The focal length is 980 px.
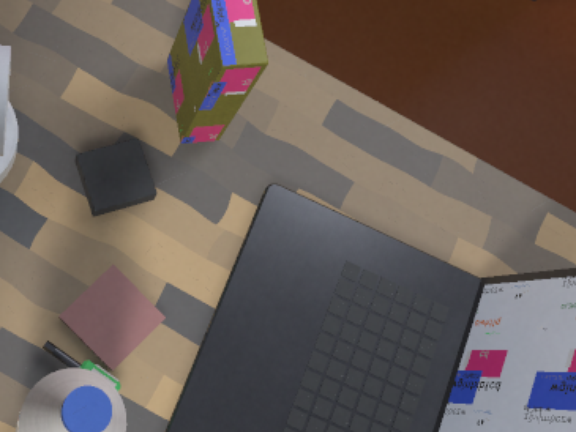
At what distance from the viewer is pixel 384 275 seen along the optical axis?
974mm

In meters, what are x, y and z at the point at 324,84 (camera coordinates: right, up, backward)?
(0.037, 0.136, -1.024)

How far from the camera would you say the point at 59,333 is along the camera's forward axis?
0.883 metres

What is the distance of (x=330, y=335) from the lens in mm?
943

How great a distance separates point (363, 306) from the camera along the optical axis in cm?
95.9

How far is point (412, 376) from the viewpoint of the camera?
0.954 meters

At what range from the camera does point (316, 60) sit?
6.113ft

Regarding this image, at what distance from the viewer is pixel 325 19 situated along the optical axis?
1.892 meters

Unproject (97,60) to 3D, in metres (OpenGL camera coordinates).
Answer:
(-0.189, 0.155, -0.961)

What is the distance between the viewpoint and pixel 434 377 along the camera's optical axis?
3.154 ft

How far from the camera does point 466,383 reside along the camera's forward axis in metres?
0.941
